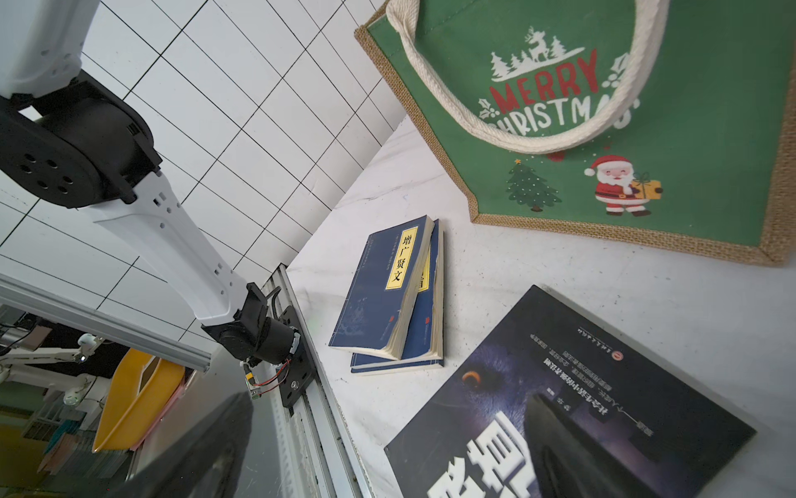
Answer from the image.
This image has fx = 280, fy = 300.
To bring the yellow label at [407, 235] over to the dark book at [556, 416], does the robot need to move it down or up in the image?
=> Down.
Tell me whether the bag at [681, 140] has to head closer to the camera or farther from the camera to reach the yellow label.
=> Farther.
In comparison with the yellow label, is the dark book positioned left or right in the photo?
=> Right.
